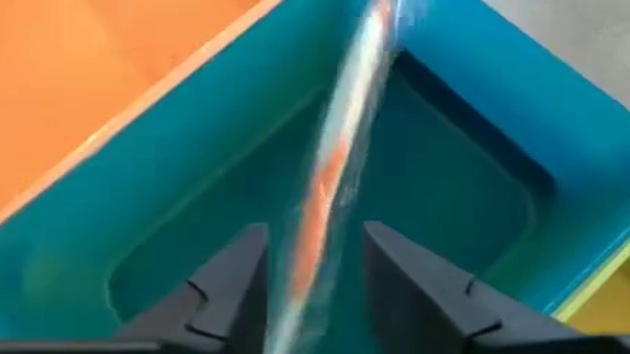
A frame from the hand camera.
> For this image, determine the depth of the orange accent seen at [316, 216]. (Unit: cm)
16.9 cm.
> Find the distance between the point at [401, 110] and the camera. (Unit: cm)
21.1 cm from the camera.
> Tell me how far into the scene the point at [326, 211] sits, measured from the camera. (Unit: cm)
Maybe 17.0 cm.
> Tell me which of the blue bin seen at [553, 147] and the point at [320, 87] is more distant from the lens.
The point at [320, 87] is deeper.
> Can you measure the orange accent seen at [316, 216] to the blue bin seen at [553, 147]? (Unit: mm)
Just about 91 mm.
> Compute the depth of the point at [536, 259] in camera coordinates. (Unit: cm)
Depth: 17.4 cm.
